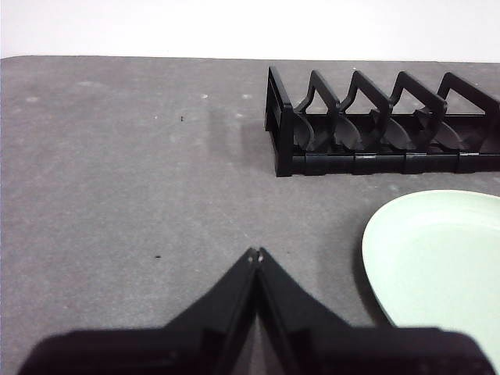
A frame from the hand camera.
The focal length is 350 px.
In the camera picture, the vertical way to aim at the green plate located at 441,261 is down.
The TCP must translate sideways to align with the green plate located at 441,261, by 0.14 m right.
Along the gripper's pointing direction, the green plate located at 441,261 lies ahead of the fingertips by 0.12 m.
